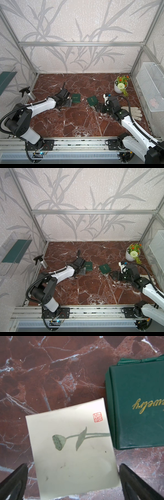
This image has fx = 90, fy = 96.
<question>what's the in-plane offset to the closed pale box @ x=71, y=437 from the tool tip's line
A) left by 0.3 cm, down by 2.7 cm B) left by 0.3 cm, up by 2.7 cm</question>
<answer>B</answer>
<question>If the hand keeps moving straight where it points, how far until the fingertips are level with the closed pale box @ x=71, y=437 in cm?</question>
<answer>1.4 cm</answer>
